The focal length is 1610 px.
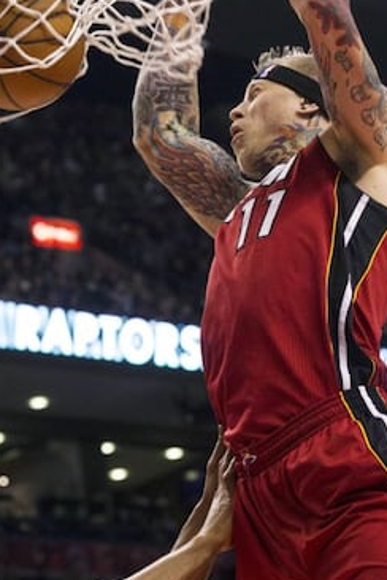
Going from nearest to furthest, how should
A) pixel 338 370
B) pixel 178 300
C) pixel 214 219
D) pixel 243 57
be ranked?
pixel 338 370 → pixel 214 219 → pixel 178 300 → pixel 243 57

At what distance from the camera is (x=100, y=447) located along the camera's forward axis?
23471 mm

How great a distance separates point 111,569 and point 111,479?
15.6 feet

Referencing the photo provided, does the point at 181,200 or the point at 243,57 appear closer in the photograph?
the point at 181,200

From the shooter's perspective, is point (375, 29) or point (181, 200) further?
point (375, 29)

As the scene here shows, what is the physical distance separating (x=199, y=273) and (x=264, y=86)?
1792 cm

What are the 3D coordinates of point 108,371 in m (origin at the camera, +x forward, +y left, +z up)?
(20.18, 1.06, -1.02)

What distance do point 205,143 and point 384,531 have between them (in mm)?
1461

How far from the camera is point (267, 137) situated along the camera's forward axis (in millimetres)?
3971

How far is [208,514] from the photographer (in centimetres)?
374

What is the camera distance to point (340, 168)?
3.71 m

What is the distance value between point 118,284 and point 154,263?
4.58 ft

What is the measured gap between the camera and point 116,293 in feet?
65.7

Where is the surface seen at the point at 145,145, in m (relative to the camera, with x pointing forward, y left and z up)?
(4.46, 0.13, 0.40)

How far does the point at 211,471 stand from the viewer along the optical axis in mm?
3867

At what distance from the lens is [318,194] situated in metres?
3.68

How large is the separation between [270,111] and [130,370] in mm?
16065

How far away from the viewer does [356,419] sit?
11.4ft

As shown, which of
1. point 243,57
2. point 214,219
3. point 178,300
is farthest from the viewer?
point 243,57

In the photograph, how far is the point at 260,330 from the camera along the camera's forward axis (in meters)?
3.60

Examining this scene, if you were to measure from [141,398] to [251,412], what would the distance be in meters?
18.6

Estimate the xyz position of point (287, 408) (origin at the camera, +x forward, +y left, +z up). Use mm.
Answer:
(3534, -207, -259)

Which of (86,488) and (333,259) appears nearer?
(333,259)
